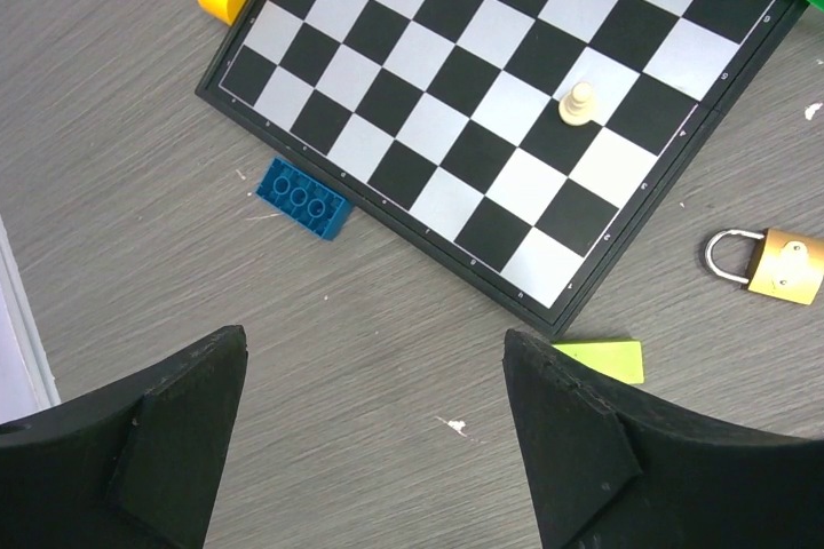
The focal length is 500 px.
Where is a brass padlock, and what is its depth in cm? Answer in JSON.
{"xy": [787, 265], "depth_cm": 27.1}
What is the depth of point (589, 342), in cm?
28.8
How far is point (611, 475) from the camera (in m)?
0.079
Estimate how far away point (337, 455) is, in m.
0.356
